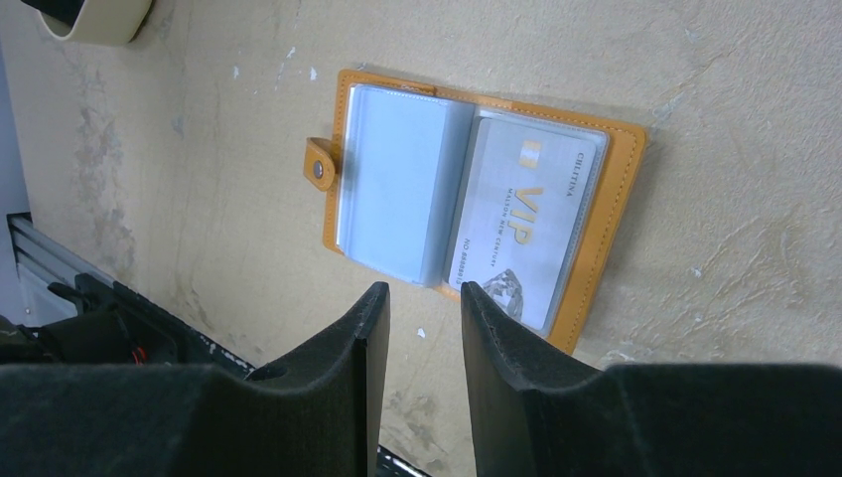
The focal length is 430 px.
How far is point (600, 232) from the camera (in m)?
0.173
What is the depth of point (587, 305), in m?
0.183
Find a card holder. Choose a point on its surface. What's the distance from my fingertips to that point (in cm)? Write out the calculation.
Where the fingertips would meet: at (424, 290), depth ≈ 15.0 cm
Card holder: at (448, 166), depth ≈ 20.4 cm
Ahead = object depth - fingertip depth = 20.4 - 15.0 = 5.4 cm
Right of the fingertips ≈ 1.1 cm
Down from the fingertips ≈ -5.3 cm
Straight-line distance = √(ahead² + right² + down²) = √(5.4² + 1.1² + (-5.3)²) = 7.6 cm
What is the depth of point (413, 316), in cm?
25.4
